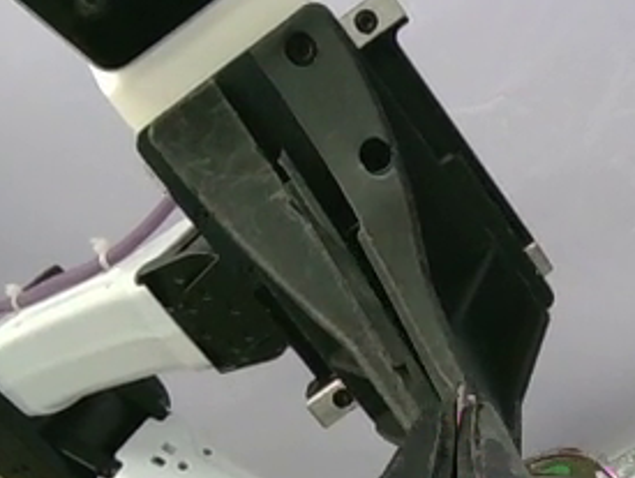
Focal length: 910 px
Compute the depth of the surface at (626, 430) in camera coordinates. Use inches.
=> 32.5 inches or so.
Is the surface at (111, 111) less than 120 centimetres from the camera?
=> yes
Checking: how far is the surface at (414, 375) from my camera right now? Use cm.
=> 19.3 centimetres or so.
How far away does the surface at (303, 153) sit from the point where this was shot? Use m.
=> About 0.226 metres from the camera.
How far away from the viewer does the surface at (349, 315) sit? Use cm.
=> Around 20.0 centimetres.
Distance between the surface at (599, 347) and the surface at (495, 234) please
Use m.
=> 0.611 metres
